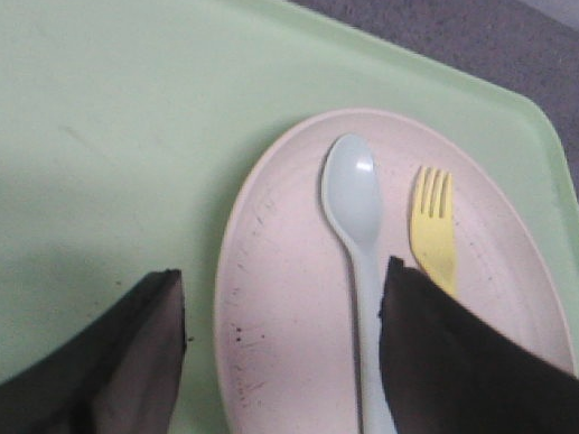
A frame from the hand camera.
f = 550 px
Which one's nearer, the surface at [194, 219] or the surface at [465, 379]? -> The surface at [465, 379] is nearer the lens.
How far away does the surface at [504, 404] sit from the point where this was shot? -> It's 2.9 inches away.
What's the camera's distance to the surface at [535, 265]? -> Around 11.8 inches.
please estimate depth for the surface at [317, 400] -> Its depth is about 8.7 inches.
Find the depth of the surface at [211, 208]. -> Looks like 8.6 inches.
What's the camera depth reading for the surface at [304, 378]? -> The surface at [304, 378] sits about 8.7 inches away.
